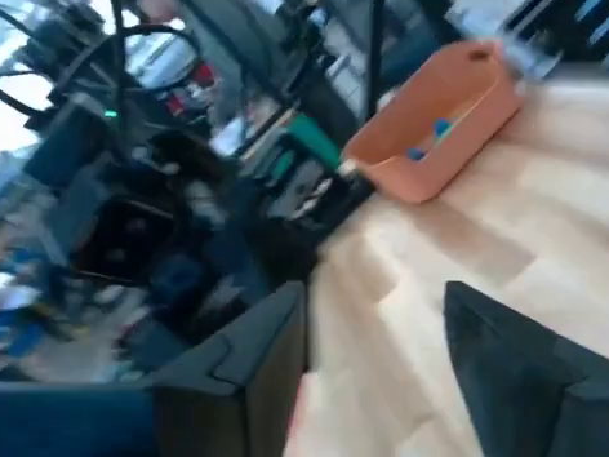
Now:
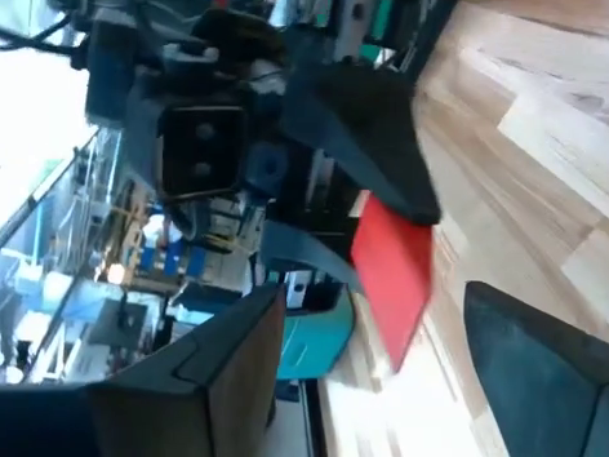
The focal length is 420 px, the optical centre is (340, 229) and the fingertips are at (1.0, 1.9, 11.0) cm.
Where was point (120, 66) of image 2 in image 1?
[79, 142]
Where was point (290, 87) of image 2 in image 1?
[228, 225]
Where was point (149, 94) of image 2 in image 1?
[103, 178]
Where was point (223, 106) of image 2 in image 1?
[163, 211]
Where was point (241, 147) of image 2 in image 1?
[161, 246]
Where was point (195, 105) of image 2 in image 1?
[139, 201]
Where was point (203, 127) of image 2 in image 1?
[137, 220]
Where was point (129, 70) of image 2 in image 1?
[89, 150]
